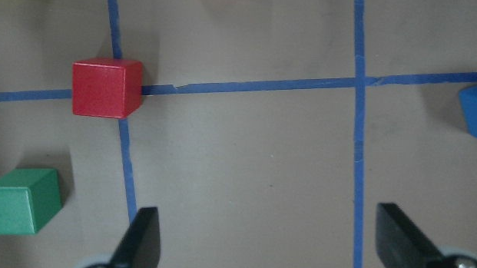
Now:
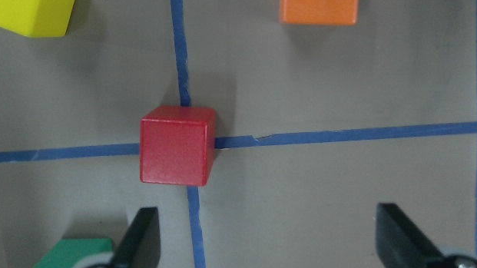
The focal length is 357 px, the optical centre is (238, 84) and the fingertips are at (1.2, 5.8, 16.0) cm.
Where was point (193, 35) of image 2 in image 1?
out of view
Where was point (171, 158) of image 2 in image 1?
[97, 96]
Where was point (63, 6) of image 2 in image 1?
out of view
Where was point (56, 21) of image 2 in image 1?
out of view
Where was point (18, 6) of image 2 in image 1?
out of view
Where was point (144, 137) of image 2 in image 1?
[75, 78]
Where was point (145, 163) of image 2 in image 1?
[76, 100]
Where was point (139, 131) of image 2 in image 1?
[71, 73]
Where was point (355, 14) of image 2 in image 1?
out of view
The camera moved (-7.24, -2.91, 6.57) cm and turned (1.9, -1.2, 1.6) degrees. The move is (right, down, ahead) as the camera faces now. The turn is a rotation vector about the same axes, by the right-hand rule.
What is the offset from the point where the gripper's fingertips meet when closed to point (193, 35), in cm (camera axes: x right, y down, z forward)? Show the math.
Same point in image 1: out of view, so can't triangulate
Estimated depth ≈ 29.6 cm
Right of the camera = (x - centre x) · depth / focal length = (193 - 238) · 29.6 / 357 = -3.7 cm
Down from the camera = (y - centre y) · depth / focal length = (35 - 84) · 29.6 / 357 = -4.1 cm
From the fingertips = (right, down, depth) - fingertips = (-3.7, -4.1, 29.6) - (1.2, 5.8, 16.0) = (-4.9, -9.9, 13.6) cm
Between the fingers? no
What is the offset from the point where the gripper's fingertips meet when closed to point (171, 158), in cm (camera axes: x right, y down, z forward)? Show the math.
Same point in image 1: (97, 96)
Lens distortion: small
With the camera's turn undone = (97, 96) rotated by (-1.9, 1.2, -1.6) degrees = (106, 112)
Shift in x = 106 - 171 = -65 px
Pixels from centre = 106 - 238 = -132 px
Depth = (focal length · move right - pixels from centre · move ahead) / shift = (357 · (-7.24) - (-132) · 6.57) / (-65) = (-2584.68 - (-867.24)) / (-65) = -1717.44 / (-65) = 26.4 cm
Right of the camera = (x - centre x) · depth / focal length = (171 - 238) · 26.4 / 357 = -5.0 cm
Down from the camera = (y - centre y) · depth / focal length = (158 - 84) · 26.4 / 357 = 5.5 cm
From the fingertips = (right, down, depth) - fingertips = (-5.0, 5.5, 26.4) - (1.2, 5.8, 16.0) = (-6.2, -0.3, 10.4) cm
Between the fingers? no
